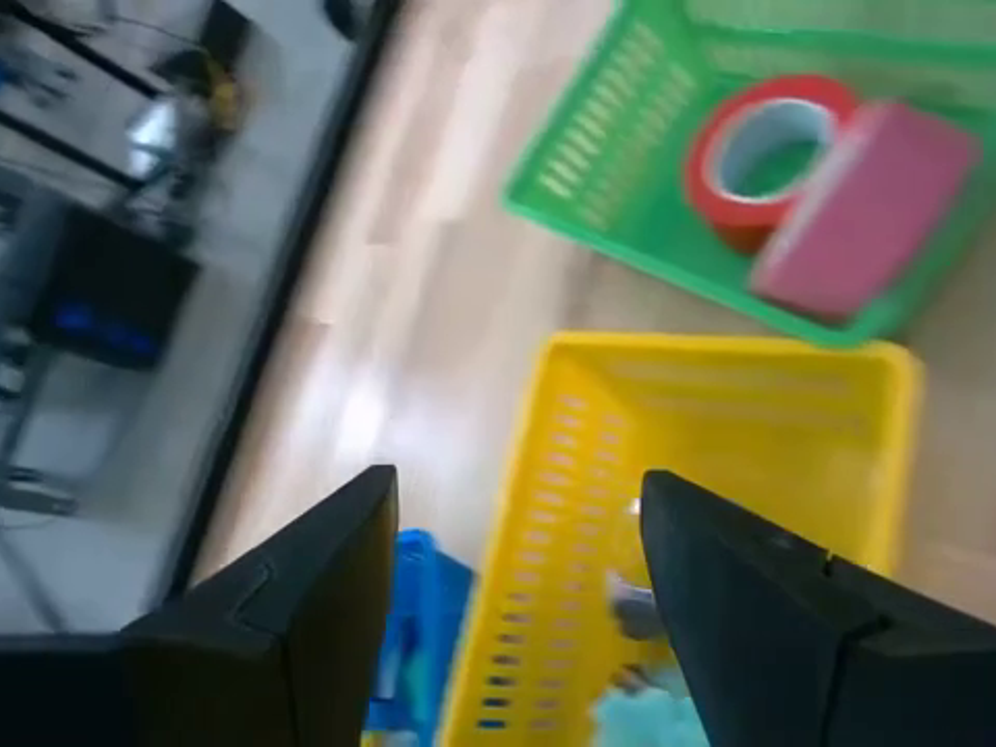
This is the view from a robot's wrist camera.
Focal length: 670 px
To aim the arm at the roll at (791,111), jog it 10.9 centimetres right and 6.4 centimetres up.
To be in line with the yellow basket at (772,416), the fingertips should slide 9.4 centimetres right.
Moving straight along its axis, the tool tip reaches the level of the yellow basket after 10.9 centimetres.
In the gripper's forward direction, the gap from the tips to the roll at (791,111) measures 16.1 centimetres.
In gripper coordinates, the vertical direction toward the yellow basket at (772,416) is down.
